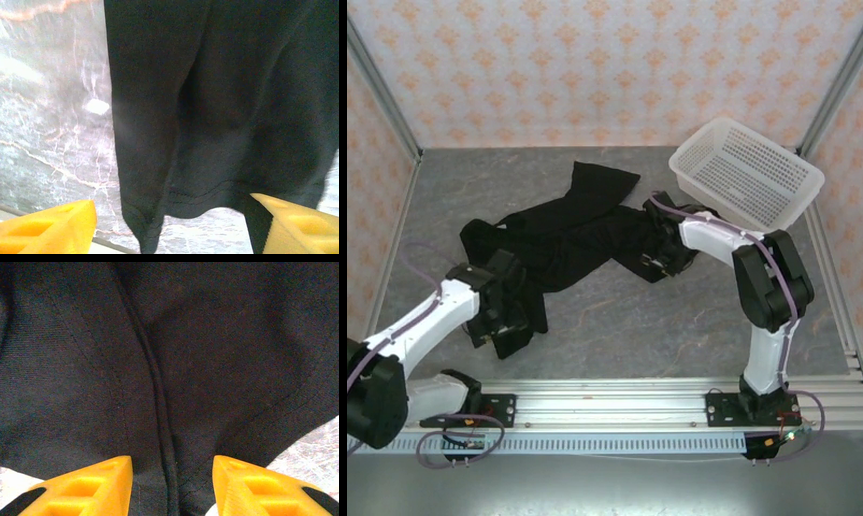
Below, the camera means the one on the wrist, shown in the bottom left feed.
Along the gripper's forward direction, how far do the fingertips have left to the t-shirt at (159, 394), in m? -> That'd be 0.009 meters.
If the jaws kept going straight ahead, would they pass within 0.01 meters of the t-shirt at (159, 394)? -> No.
